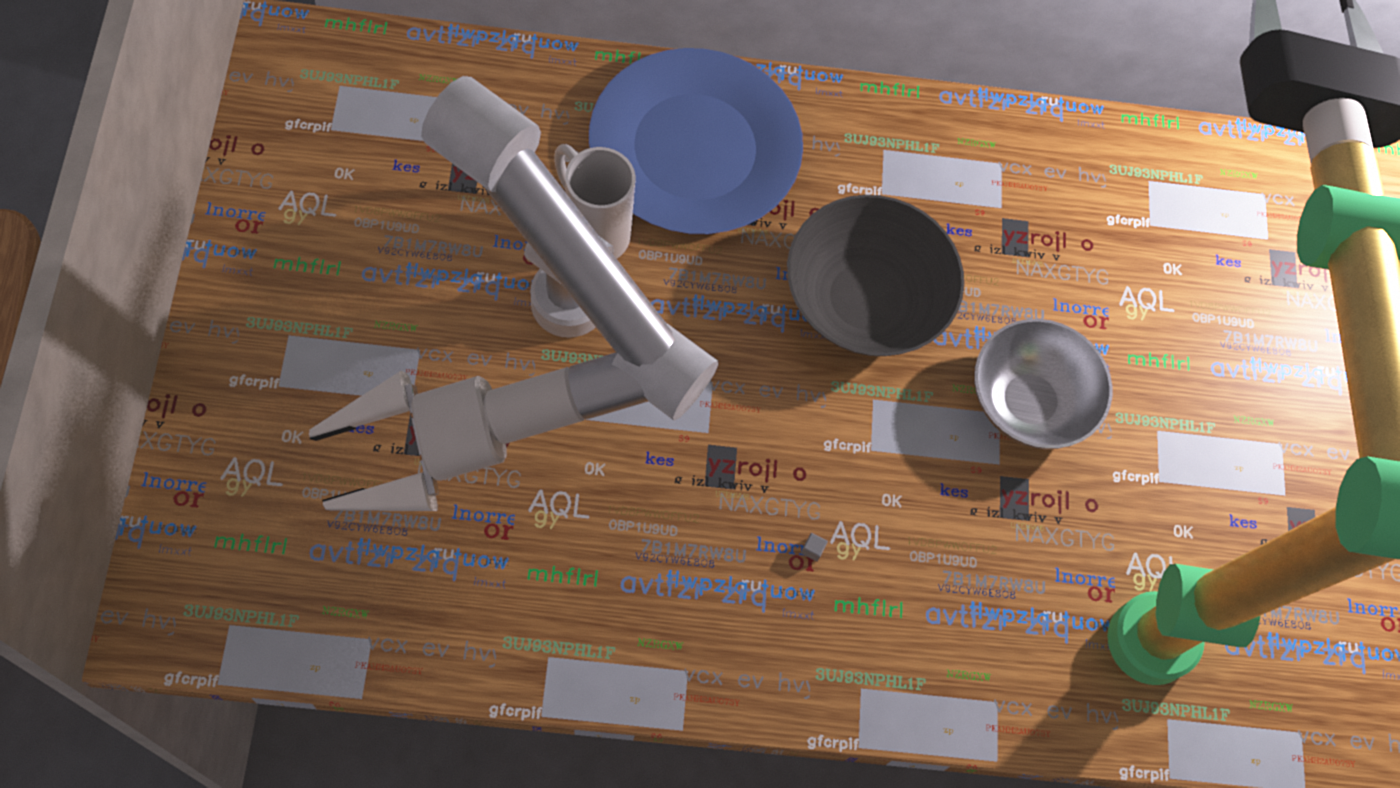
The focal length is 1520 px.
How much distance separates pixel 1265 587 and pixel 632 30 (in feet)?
3.906

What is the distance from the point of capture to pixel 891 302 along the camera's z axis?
1532mm

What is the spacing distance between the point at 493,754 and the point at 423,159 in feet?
2.872

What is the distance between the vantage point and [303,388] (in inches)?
57.01

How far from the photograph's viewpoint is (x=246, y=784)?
6.572 ft

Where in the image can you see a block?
[814, 547]

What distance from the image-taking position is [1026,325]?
149.3 cm

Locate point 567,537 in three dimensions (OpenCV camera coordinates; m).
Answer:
(-0.123, 0.133, 1.415)

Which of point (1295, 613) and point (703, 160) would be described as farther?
point (703, 160)

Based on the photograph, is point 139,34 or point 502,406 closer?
point 502,406

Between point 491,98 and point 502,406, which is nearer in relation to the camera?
point 491,98

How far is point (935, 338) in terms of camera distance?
4.798 feet

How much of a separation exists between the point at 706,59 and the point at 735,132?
87mm

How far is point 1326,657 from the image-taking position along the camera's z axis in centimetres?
143.5

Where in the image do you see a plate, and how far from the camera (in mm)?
(700, 138), 1585 mm

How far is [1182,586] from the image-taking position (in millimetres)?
1269

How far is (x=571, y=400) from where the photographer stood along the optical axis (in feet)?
3.783

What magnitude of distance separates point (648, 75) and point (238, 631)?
0.695 meters

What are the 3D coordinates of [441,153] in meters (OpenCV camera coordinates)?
(-0.180, -0.168, 1.062)
